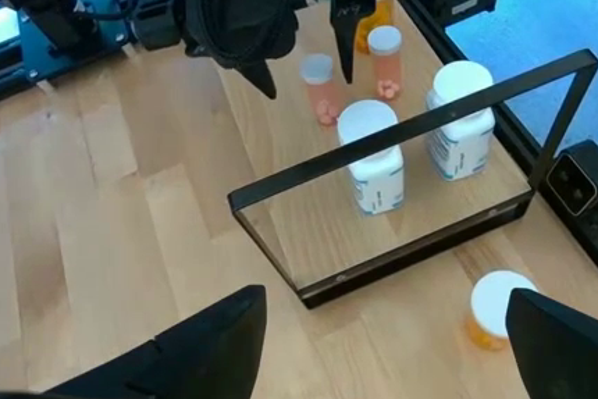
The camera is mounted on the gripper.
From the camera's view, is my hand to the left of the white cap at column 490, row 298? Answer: yes
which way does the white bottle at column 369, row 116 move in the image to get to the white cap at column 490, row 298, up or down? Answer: down
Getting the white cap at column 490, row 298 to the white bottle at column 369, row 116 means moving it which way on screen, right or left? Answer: left
